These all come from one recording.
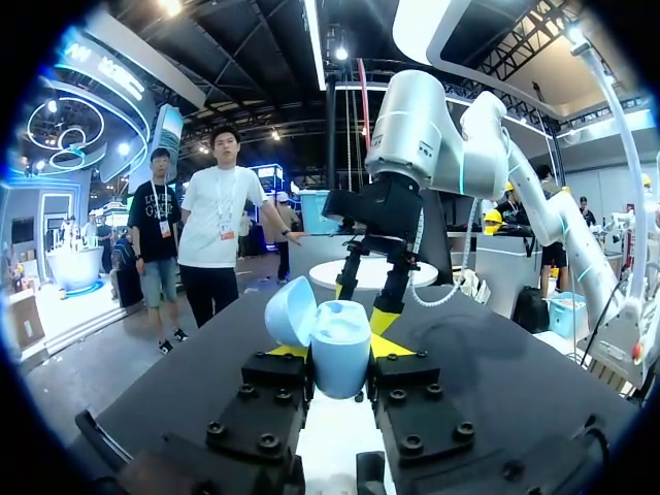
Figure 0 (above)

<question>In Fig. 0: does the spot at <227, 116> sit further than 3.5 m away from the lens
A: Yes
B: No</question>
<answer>A</answer>
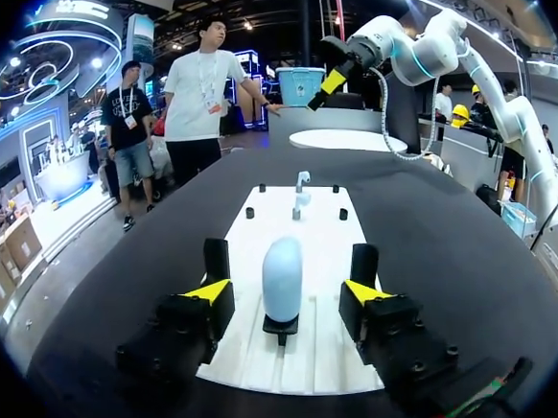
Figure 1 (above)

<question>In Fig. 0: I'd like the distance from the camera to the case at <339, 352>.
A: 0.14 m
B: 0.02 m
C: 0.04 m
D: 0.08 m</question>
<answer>D</answer>
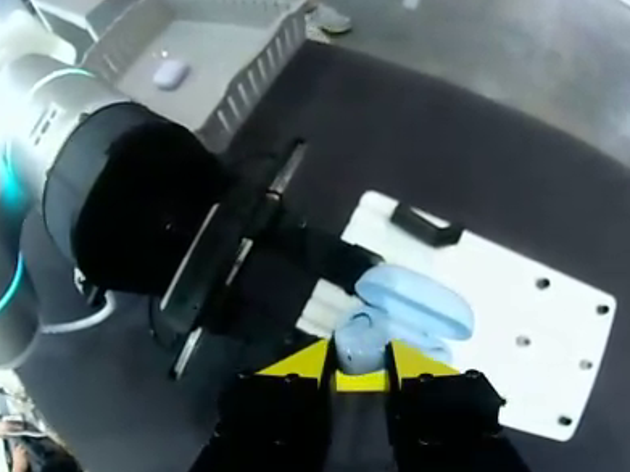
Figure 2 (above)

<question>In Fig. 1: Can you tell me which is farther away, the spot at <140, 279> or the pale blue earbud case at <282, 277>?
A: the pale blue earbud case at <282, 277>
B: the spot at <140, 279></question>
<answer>B</answer>
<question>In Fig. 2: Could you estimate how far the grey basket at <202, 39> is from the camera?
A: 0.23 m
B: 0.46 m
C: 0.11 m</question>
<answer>B</answer>
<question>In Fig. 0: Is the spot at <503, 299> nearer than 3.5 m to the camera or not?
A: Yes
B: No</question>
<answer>A</answer>
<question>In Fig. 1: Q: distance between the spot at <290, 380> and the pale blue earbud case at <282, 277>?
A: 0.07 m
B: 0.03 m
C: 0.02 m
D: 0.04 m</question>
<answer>A</answer>
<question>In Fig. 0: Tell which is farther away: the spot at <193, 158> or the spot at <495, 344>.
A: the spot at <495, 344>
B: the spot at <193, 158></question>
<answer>B</answer>
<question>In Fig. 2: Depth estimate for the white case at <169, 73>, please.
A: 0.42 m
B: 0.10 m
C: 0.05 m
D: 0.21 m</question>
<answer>A</answer>
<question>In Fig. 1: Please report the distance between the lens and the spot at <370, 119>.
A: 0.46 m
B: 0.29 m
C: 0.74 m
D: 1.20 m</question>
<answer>D</answer>
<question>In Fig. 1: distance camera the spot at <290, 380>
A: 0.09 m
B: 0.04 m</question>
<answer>A</answer>
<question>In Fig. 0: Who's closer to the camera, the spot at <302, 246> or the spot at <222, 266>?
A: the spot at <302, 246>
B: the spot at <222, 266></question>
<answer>B</answer>
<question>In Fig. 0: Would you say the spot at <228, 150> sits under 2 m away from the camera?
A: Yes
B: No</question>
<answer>A</answer>
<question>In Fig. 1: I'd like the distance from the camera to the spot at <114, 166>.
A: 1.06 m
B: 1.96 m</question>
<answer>B</answer>
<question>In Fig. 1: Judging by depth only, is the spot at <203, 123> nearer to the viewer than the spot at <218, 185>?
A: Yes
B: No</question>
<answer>B</answer>
